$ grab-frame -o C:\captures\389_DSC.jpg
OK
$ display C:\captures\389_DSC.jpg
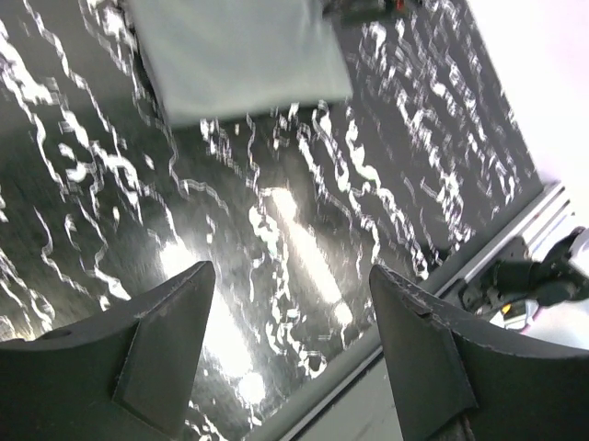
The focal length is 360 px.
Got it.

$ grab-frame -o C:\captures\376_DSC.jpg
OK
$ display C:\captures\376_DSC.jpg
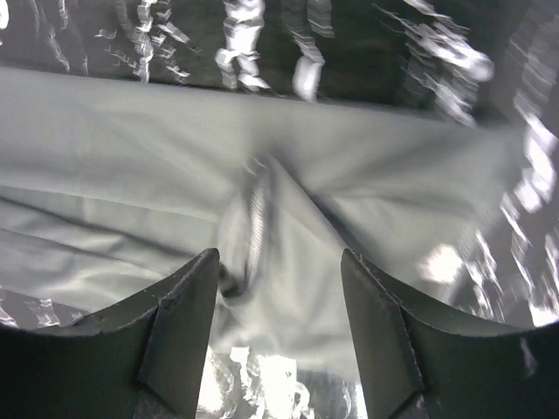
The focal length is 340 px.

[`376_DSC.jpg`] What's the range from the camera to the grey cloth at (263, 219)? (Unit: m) The camera sees the grey cloth at (263, 219) at a depth of 0.249 m.
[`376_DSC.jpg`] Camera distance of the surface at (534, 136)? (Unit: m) The surface at (534, 136) appears at a camera distance of 0.206 m.
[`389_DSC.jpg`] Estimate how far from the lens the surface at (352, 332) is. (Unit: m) The distance from the camera to the surface at (352, 332) is 0.441 m.
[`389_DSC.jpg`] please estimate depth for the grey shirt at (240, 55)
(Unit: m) Relative to the camera, the grey shirt at (240, 55) sits at a depth of 0.378 m.
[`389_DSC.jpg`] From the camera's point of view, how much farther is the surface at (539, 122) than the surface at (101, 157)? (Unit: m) The surface at (539, 122) is more remote from the camera than the surface at (101, 157) by 0.371 m.
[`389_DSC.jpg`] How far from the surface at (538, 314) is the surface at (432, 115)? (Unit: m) As the crow flies, the surface at (432, 115) to the surface at (538, 314) is 0.400 m.
